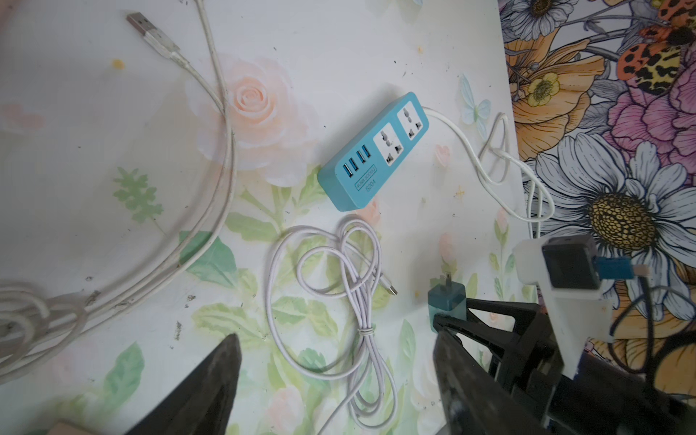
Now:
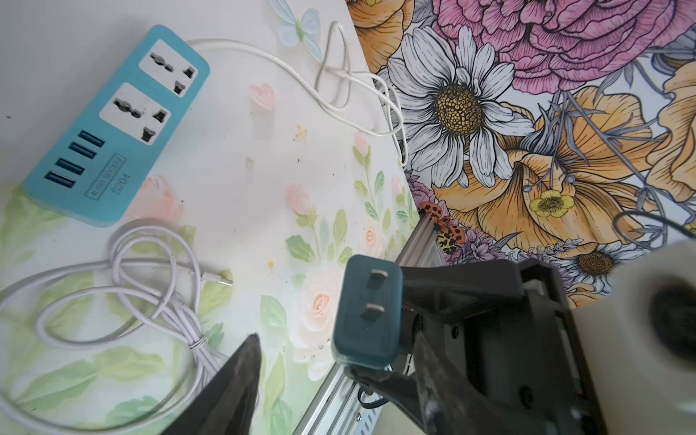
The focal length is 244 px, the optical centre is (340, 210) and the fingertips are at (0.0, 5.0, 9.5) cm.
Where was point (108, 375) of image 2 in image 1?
[310, 321]
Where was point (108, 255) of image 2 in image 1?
[337, 231]
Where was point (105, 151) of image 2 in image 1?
[369, 161]
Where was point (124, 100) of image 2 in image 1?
[385, 133]
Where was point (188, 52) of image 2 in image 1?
[421, 113]
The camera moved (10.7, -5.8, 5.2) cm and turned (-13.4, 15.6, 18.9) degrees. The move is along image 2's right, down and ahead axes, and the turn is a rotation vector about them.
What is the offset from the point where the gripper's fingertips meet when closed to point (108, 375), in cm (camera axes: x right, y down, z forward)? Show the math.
Same point in image 1: (310, 321)
Lens distortion: small
With the camera's turn undone = (310, 321) rotated by (13.4, -15.6, -18.9) degrees = (273, 276)
Shift in x = 273 - 108 = 165 px
Pixels from centre = 273 - 340 = -67 px
Depth = (focal length * move right - pixels from centre * move ahead) / shift = (244 * 10.7 - (-67) * 5.2) / 165 = (2610.8 - (-348.4)) / 165 = 2959.2 / 165 = 17.9 cm
Right of the camera ≈ -17.0 cm
Down from the camera ≈ 11.4 cm
Offset = (right, down, depth) - fingertips = (-17.0, 11.4, 17.9) - (0.0, 5.0, 9.5) = (-17.0, 6.4, 8.4) cm
Would the fingertips close on that exact spot? no
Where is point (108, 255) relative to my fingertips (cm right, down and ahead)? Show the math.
Same point in image 1: (337, 231)
Lens distortion: small
With the camera's turn undone = (337, 231) rotated by (13.4, -15.6, -18.9) degrees = (267, 185)
Shift in x = 267 - 108 = 159 px
Pixels from centre = 267 - 340 = -73 px
Depth = (focal length * move right - pixels from centre * move ahead) / shift = (244 * 10.7 - (-73) * 5.2) / 159 = (2610.8 - (-379.6)) / 159 = 2990.4 / 159 = 18.8 cm
Right of the camera ≈ -17.9 cm
Down from the camera ≈ 3.2 cm
Offset = (right, down, depth) - fingertips = (-17.9, 3.2, 18.8) - (0.0, 5.0, 9.5) = (-17.9, -1.8, 9.3) cm
Would the fingertips close on that exact spot? no
